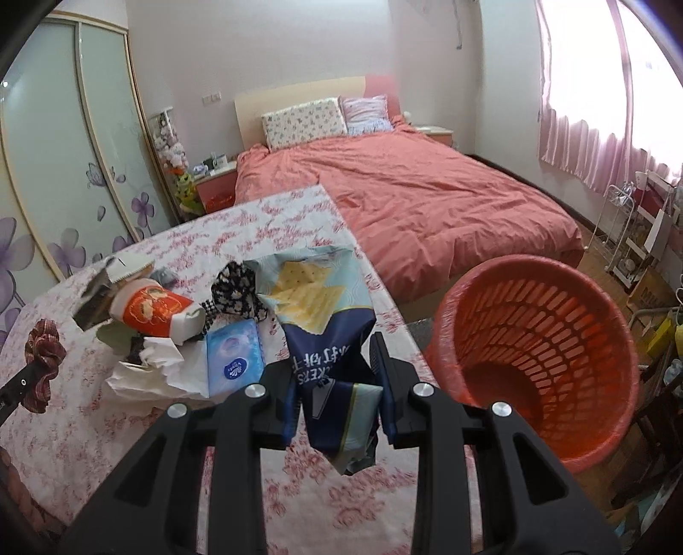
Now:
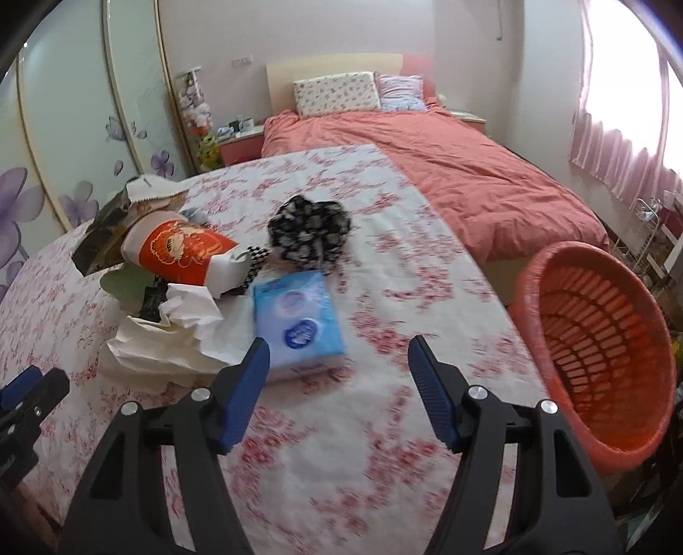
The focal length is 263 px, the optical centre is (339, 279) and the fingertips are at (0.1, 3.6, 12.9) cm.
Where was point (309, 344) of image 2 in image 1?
[240, 376]
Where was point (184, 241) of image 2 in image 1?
[152, 305]
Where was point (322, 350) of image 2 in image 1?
[248, 379]
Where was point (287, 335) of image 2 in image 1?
[226, 370]
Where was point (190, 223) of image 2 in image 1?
[158, 287]
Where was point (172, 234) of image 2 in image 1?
[144, 300]
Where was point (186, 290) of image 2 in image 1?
[156, 342]
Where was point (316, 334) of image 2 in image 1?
[244, 369]
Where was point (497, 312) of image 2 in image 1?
[403, 340]
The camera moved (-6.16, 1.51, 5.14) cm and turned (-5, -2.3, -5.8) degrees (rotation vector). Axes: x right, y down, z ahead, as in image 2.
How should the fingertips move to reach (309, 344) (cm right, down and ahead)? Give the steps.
In image 1: (240, 376)
Lens distortion: too large to triangulate
Estimated depth ≈ 15.1 cm
Right of the camera ≈ -1.8 cm
Down from the camera ≈ 3.9 cm
From the fingertips = (right, down, depth) - fingertips = (-1.8, 3.9, 15.1) - (0.1, 3.6, 12.9) = (-1.9, 0.3, 2.2) cm
Is that point where the fingertips would close? no
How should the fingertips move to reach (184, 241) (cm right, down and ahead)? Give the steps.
In image 1: (152, 305)
Lens distortion: too large to triangulate
Estimated depth ≈ 15.9 cm
Right of the camera ≈ -10.9 cm
Down from the camera ≈ -2.6 cm
From the fingertips = (right, down, depth) - fingertips = (-10.9, -2.6, 15.9) - (0.1, 3.6, 12.9) = (-11.0, -6.2, 3.0) cm
Is that point where the fingertips would close? no
